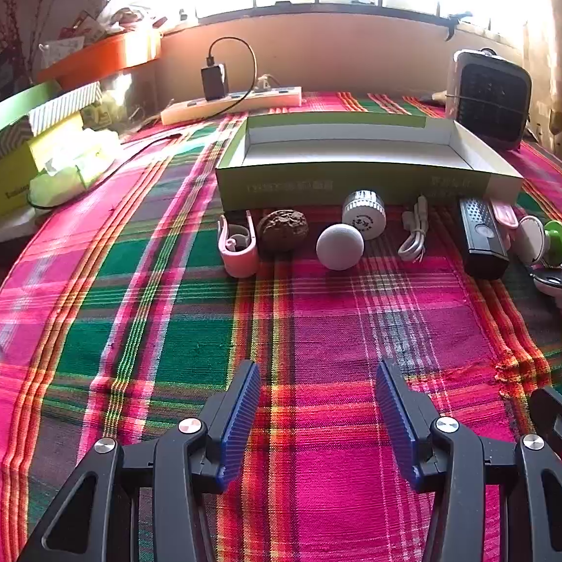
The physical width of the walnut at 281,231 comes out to 3 cm.
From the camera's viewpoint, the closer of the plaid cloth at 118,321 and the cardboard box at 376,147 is the plaid cloth.
